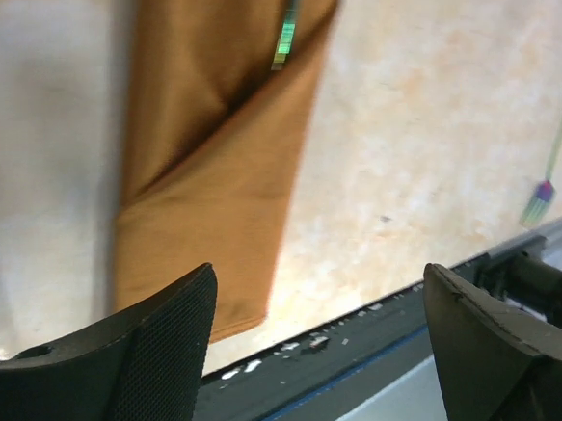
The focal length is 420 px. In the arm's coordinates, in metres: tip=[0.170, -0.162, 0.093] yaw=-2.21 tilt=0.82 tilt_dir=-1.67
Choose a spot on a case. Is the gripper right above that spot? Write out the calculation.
Case: pixel (203, 173)
Going straight down, the gripper lands at: (224, 214)
Gap right in the image ~ -0.010 m
Gap up in the image ~ 0.024 m
Image right, in the arm's axes = (cos(yaw), sin(yaw)) = (cos(-2.21), sin(-2.21)) = (-0.597, -0.803)
Image up, in the arm's axes = (-sin(yaw), cos(yaw)) = (0.803, -0.597)
Move = gap right * image right + gap up * image up = -0.010 * (-0.597, -0.803) + 0.024 * (0.803, -0.597) = (0.025, -0.006) m
Goal = tip + move = (0.170, -0.162) + (0.025, -0.006) = (0.195, -0.168) m
Length of the move = sqrt(0.025**2 + (-0.006)**2) = 0.026 m
Lined up (within 0.02 m)? 0.026 >= 0.02, so no
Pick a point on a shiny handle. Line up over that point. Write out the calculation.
Shiny handle: pixel (285, 37)
Going straight down, the gripper lands at: (224, 214)
Gap right in the image ~ 0.039 m
Gap up in the image ~ 0.074 m
Image right, in the arm's axes = (cos(yaw), sin(yaw)) = (cos(-2.21), sin(-2.21)) = (-0.597, -0.803)
Image up, in the arm's axes = (-sin(yaw), cos(yaw)) = (0.803, -0.597)
Move = gap right * image right + gap up * image up = 0.039 * (-0.597, -0.803) + 0.074 * (0.803, -0.597) = (0.036, -0.075) m
Goal = tip + move = (0.170, -0.162) + (0.036, -0.075) = (0.206, -0.237) m
Length of the move = sqrt(0.036**2 + (-0.075)**2) = 0.083 m
Lined up before the move (within 0.02 m)? 0.083 >= 0.02, so no
